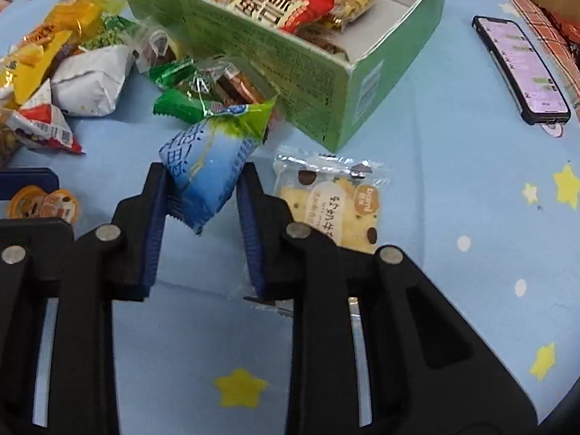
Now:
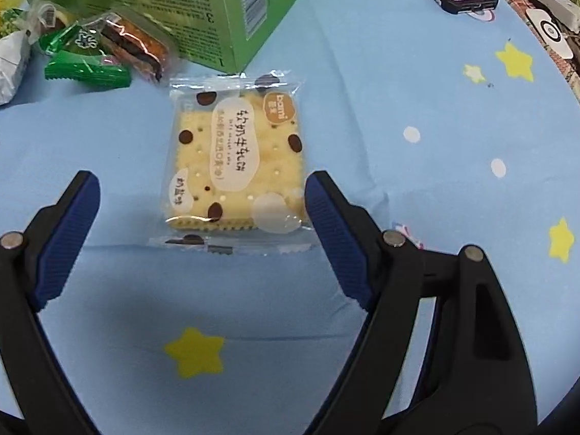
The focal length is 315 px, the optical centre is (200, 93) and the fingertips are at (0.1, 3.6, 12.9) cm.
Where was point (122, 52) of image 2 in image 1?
[233, 104]
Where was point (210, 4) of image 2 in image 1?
[332, 92]
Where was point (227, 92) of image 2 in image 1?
[325, 173]
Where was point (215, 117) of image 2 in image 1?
[311, 198]
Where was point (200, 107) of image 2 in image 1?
[300, 186]
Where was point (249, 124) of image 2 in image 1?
[338, 211]
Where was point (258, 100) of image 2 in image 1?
[350, 187]
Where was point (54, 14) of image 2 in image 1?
[167, 42]
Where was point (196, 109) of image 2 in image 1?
[296, 186]
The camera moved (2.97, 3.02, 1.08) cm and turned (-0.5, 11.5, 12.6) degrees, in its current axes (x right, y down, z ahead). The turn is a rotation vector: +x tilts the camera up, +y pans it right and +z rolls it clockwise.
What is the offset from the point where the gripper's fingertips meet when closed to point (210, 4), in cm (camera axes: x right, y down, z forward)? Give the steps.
Match in image 1: (332, 92)
Lens distortion: small
With the camera's turn undone = (332, 92) rotated by (0.5, -11.5, -12.6) degrees = (260, 69)
Disparity in y = 69 − 4 = 65 px
Pixels from centre = 69 − 93 = -24 px
Depth = (focal length × move down − pixels from centre × move ahead) / disparity = (315 × 3.02 − (-24) × 1.08) / 65 = (951.3 − (-25.92)) / 65 = 977.22 / 65 = 15.0 cm
Right of the camera = (x − centre x) × depth / focal length = (210 − 200) × 15.0 / 315 = 0.5 cm
Down from the camera = (y − centre y) × depth / focal length = (4 − 93) × 15.0 / 315 = -4.2 cm
From the fingertips = (right, down, depth) − fingertips = (0.5, -4.2, 15.0) − (0.1, 3.6, 12.9) = (0.4, -7.8, 2.1) cm
Would the fingertips close on that exact spot? no
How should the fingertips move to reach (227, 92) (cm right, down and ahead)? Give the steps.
Match in image 1: (325, 173)
Lens distortion: too large to triangulate
Depth by eye ≈ 15.5 cm
Right of the camera = (x − centre x) × depth / focal length = (227 − 200) × 15.5 / 315 = 1.3 cm
Down from the camera = (y − centre y) × depth / focal length = (92 − 93) × 15.5 / 315 = 0.0 cm
From the fingertips = (right, down, depth) − fingertips = (1.3, 0.0, 15.5) − (0.1, 3.6, 12.9) = (1.2, -3.6, 2.6) cm
Would the fingertips close on that exact spot? no
